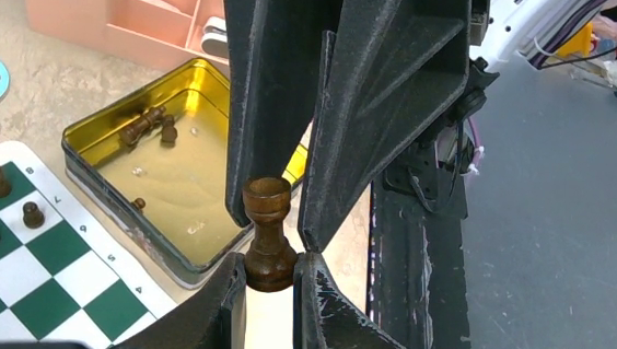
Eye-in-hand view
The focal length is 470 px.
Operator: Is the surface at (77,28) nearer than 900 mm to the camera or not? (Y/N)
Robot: Y.
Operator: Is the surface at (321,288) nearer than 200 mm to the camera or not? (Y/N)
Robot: Y.
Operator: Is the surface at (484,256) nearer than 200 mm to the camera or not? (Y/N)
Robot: N.
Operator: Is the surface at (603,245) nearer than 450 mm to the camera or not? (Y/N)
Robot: N.
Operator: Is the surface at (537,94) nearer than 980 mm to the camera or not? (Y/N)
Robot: Y.
